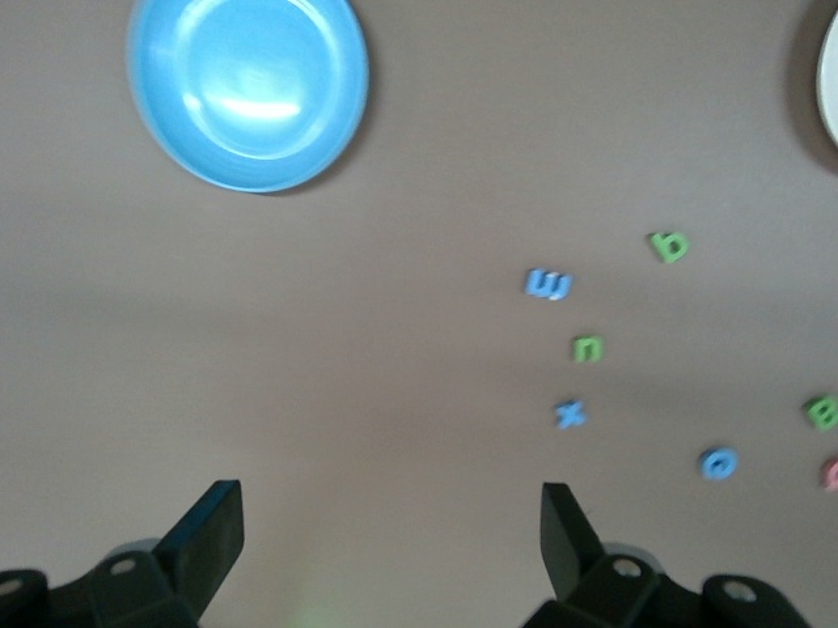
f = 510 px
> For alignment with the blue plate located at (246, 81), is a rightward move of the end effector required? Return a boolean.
False
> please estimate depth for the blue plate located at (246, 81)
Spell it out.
Forty-four centimetres
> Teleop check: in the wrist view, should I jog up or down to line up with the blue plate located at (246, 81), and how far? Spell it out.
Up: twenty-five centimetres
